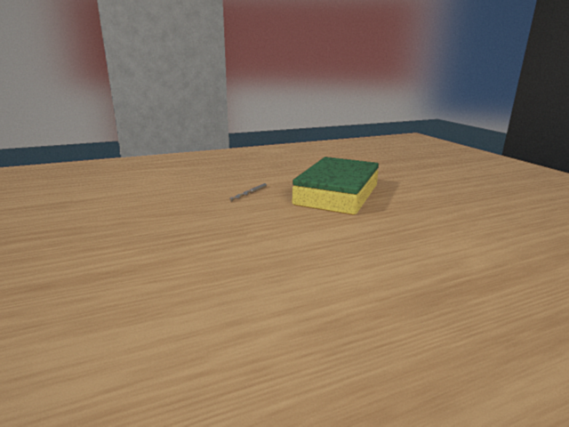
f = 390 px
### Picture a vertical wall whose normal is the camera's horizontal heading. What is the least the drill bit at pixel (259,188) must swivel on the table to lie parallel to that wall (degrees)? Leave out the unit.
56

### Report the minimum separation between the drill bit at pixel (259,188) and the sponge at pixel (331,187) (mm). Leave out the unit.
42

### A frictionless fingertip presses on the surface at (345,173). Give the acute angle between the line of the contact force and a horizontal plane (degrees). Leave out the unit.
90

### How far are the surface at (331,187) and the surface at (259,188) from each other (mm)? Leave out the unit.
86

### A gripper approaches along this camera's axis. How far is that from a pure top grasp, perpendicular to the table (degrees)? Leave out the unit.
68

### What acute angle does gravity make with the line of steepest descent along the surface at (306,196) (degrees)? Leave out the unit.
0

